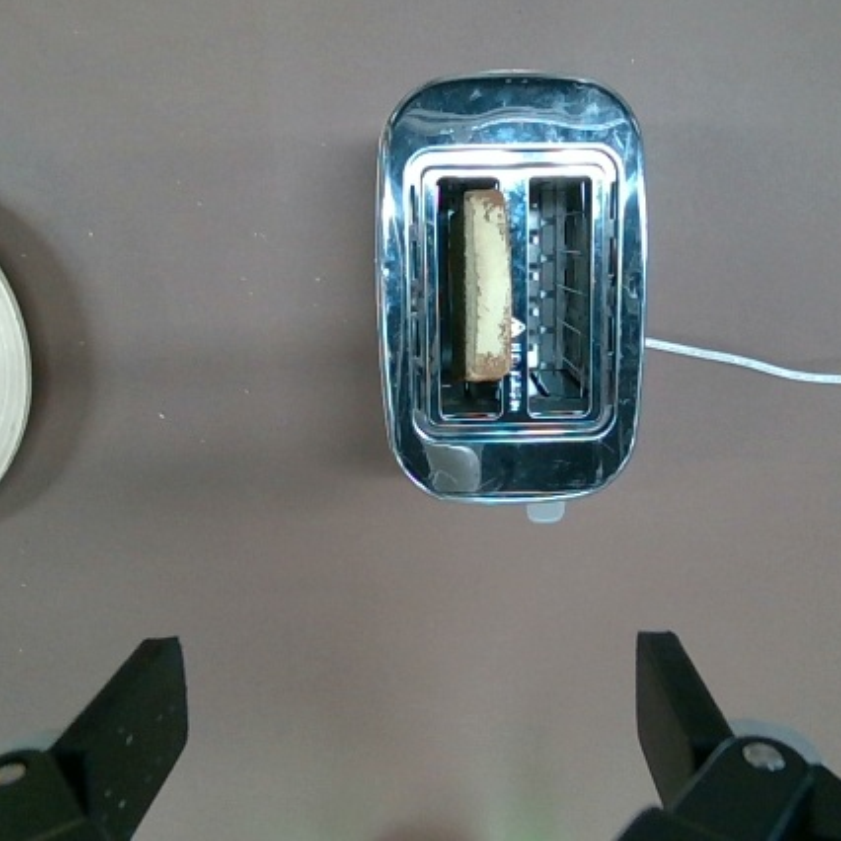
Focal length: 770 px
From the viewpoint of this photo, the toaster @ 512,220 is 17.0in away.
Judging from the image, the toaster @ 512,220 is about 9.7in long.
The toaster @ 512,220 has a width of 6.1in.
